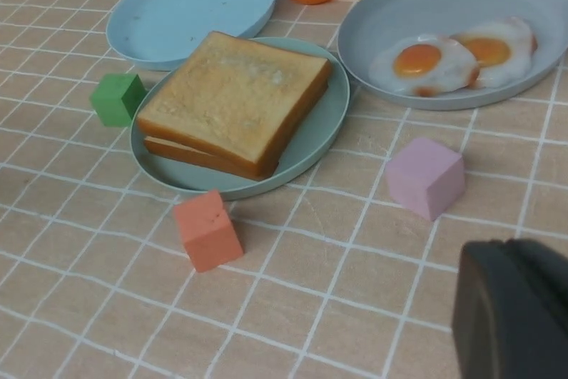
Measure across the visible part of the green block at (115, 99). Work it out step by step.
Physical size ≈ 5.3 cm
Opposite edges: (102, 124), (129, 73)
Apparent size = √((129 − 102)² + (124 − 73)²) = 58 px
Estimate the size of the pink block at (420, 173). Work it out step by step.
Physical size ≈ 5.1 cm
Opposite edges: (392, 159), (460, 195)
Apparent size = √((460 − 392)² + (195 − 159)²) = 77 px
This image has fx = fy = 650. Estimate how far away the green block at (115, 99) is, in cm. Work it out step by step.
Distance from the camera = focal length × physical size ÷ apparent size = 650 × 5.3 ÷ 58 = 59.4 cm
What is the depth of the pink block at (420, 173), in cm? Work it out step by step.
Distance from the camera = focal length × physical size ÷ apparent size = 650 × 5.1 ÷ 77 = 43.1 cm
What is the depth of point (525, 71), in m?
0.487
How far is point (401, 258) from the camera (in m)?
0.406
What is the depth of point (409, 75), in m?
0.511
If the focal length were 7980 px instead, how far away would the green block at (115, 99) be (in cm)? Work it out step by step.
Distance from the camera = focal length × physical size ÷ apparent size = 7980 × 5.3 ÷ 58 = 729.2 cm
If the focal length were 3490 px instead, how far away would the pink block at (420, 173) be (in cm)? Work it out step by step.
Distance from the camera = focal length × physical size ÷ apparent size = 3490 × 5.1 ÷ 77 = 231.2 cm
